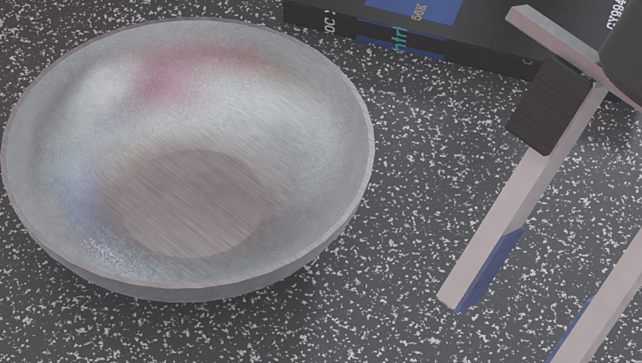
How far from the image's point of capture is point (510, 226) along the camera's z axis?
1.959 feet

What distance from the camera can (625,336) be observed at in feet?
2.705

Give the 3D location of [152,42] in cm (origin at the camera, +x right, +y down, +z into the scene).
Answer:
(-9.6, -7.9, 90.9)

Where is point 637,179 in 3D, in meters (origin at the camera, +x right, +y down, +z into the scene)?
(0.177, -0.001, 0.898)

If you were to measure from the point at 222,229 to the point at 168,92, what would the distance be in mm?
98

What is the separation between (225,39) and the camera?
2.989ft

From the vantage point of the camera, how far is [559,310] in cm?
83.5

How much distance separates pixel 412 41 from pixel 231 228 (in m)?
0.176

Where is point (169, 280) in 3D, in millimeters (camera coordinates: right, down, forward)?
(-79, 52, 836)

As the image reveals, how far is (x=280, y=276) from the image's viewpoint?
0.795m

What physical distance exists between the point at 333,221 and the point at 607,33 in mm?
226

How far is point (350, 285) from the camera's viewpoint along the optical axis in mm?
845

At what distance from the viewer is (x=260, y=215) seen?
0.871 meters

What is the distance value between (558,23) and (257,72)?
7.33 inches

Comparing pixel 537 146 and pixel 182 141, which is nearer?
pixel 537 146

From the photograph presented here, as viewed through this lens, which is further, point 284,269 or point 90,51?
point 90,51

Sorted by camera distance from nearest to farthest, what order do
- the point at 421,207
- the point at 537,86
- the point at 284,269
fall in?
1. the point at 537,86
2. the point at 284,269
3. the point at 421,207

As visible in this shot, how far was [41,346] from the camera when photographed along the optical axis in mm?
815

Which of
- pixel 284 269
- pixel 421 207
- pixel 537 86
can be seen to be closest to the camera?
pixel 537 86

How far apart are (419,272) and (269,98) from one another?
0.139 m

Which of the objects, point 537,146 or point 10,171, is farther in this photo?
point 10,171

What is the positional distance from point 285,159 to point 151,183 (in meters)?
0.075

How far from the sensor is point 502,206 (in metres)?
0.592
